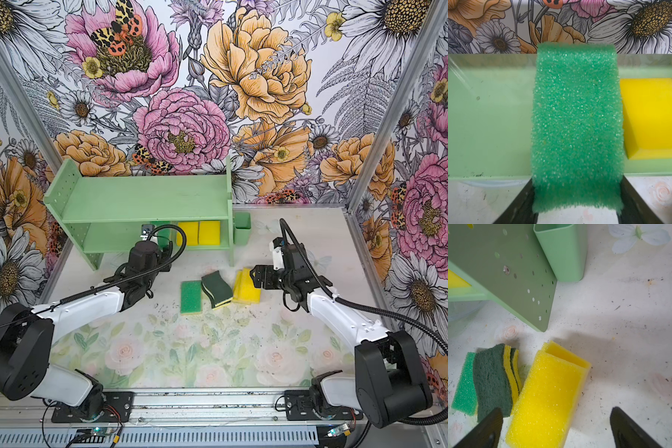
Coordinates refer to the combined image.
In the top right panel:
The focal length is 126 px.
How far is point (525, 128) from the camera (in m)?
0.145
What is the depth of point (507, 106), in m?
0.163
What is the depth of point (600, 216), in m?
0.198
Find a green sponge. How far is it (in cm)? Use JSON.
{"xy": [576, 116], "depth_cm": 8.7}
